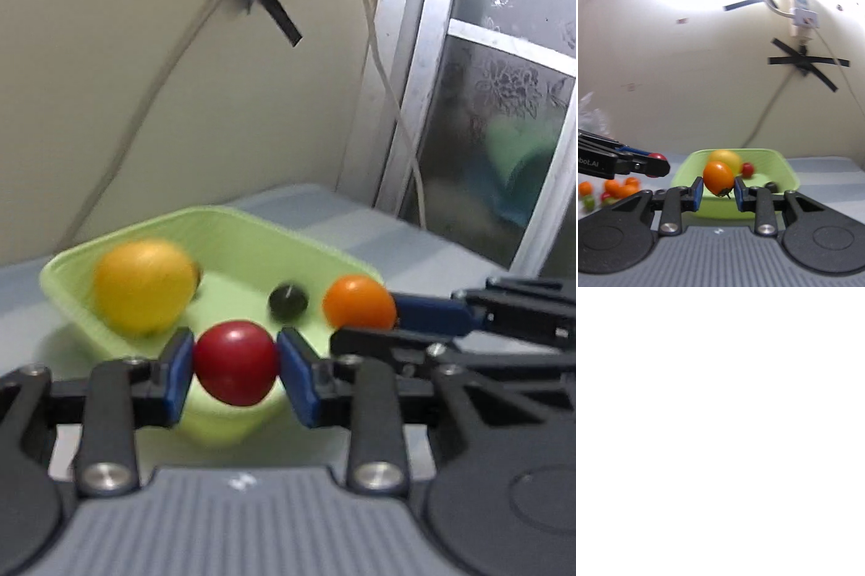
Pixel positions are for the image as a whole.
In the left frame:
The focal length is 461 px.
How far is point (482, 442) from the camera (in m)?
0.062
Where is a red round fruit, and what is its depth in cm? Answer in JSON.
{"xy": [234, 362], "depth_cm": 13.8}
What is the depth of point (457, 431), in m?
0.072
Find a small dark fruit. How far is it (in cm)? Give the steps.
Position in the image: (288, 302)
Edge pixels: (272, 318), (303, 288)
Size in the image = √((303 − 272)² + (318 − 288)²) = 43 px
Actual size ≈ 3.1 cm
Depth = focal length × actual size ÷ size in the image = 461 × 3.1 ÷ 43 = 33.2 cm
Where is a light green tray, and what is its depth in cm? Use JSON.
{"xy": [170, 225], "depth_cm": 35.6}
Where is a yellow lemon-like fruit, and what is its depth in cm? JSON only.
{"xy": [142, 293], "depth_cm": 27.0}
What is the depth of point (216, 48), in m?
0.431
